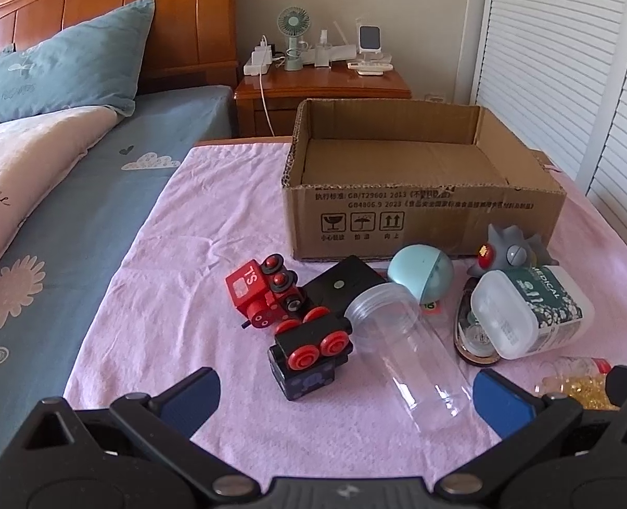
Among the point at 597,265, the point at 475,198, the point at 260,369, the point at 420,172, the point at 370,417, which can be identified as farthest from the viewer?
the point at 420,172

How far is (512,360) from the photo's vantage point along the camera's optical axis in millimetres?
253

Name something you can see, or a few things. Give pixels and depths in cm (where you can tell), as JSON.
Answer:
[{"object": "pink cloth", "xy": [186, 263], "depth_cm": 35.0}, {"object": "empty cardboard box", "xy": [425, 221], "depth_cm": 31.4}, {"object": "clear jar", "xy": [404, 351]}, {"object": "black train car", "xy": [309, 351], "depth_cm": 22.0}]

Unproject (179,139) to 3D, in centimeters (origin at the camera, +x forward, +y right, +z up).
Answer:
(79.4, -29.6, 25.4)

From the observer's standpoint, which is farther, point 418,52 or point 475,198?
point 418,52

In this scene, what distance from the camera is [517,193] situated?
292 mm

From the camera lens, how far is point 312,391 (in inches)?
9.73

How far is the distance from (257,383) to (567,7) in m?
0.999

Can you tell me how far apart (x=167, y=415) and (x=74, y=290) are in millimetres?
442

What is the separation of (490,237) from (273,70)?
1020 millimetres

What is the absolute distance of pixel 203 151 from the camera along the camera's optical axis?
1.753 ft

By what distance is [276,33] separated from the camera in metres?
1.165

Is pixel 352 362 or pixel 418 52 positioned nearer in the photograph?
pixel 352 362

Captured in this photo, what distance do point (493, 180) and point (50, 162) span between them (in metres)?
0.778

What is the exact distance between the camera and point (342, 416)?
0.762 ft

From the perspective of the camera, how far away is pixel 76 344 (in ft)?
1.246

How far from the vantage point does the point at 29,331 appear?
38.9 cm

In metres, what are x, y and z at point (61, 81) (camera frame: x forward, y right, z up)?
(0.819, -0.699, 0.480)
